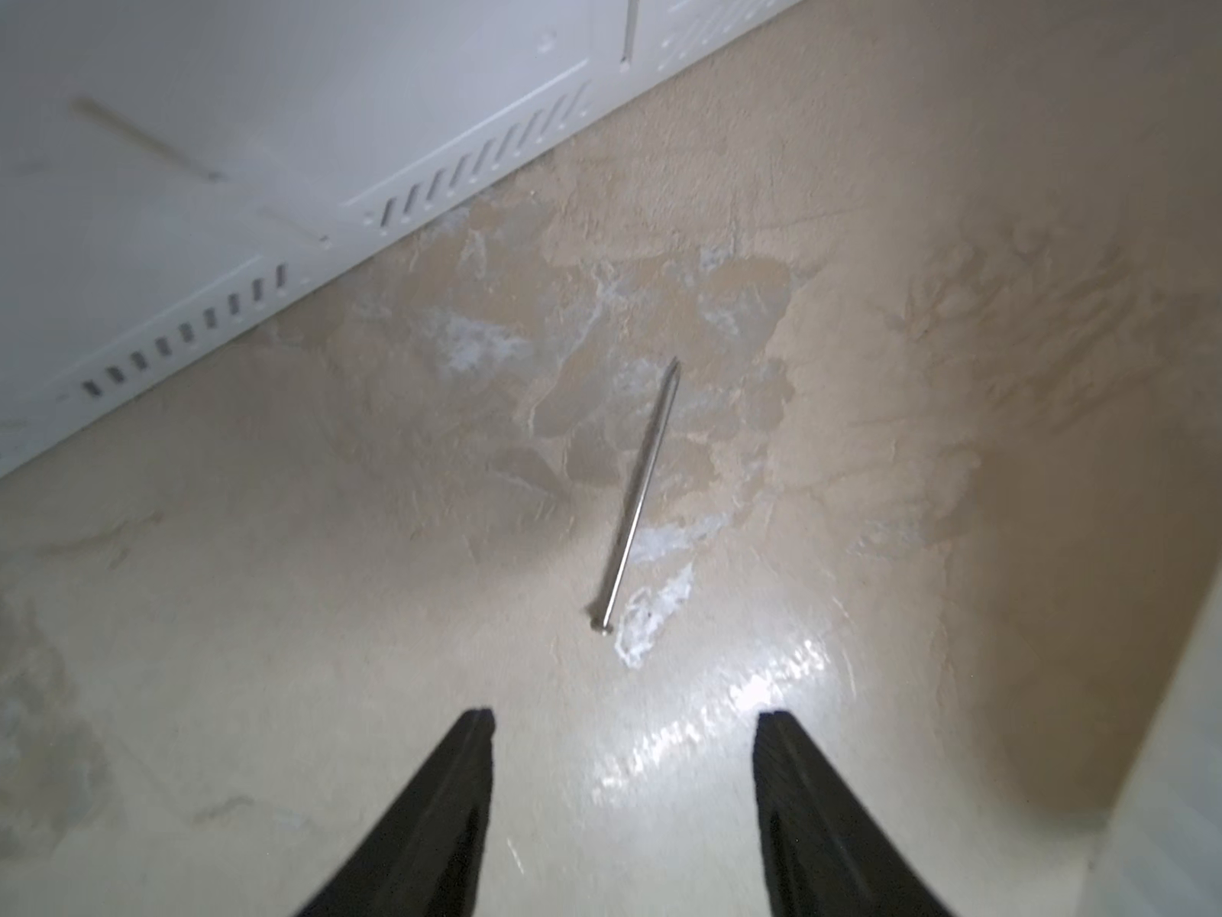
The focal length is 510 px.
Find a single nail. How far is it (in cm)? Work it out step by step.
Pixel: (640, 491)
Edge pixels: (601, 630), (676, 359)
Apparent span = sqrt((676 - 601)^2 + (630 - 359)^2) = 281 px
Physical span: about 7.7 cm
Depth = focal length * physical span / apparent span = 510 * 7.7 / 281 = 14.0 cm
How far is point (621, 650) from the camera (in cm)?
15.2
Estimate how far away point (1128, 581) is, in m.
0.16
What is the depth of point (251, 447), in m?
0.14
